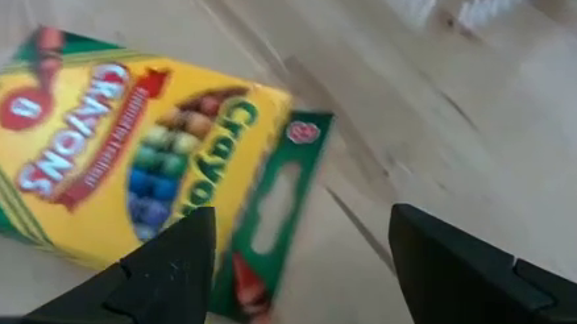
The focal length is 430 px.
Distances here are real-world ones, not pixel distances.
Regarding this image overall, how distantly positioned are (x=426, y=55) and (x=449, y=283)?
10.5cm

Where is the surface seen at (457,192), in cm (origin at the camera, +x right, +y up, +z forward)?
(5.3, -1.0, 13.5)

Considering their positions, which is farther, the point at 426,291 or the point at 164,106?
the point at 164,106

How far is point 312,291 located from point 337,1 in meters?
0.117

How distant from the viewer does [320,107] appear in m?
0.150

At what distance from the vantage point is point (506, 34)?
0.168 metres

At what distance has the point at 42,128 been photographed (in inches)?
5.16

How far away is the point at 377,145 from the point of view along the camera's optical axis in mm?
143

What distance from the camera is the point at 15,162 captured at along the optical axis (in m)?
0.125

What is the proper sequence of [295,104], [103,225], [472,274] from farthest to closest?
[295,104], [103,225], [472,274]

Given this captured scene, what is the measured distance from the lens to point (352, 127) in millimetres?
146

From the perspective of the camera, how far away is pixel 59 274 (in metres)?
0.120

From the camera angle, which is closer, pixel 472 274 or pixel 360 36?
pixel 472 274

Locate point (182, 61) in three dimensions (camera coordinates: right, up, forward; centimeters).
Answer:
(-4.0, 3.8, 15.9)

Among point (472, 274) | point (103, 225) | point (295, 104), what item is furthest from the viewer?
point (295, 104)

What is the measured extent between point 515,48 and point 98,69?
0.504 feet

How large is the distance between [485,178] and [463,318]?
2.85 inches

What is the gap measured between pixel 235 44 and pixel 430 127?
3.07 inches

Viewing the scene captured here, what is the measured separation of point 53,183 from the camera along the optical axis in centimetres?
12.2

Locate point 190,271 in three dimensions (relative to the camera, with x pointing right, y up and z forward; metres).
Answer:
(-0.019, -0.021, 0.081)

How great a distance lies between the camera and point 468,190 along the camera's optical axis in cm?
13.6

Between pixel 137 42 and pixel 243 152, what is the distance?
0.230 feet

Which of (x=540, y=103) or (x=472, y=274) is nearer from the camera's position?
(x=472, y=274)
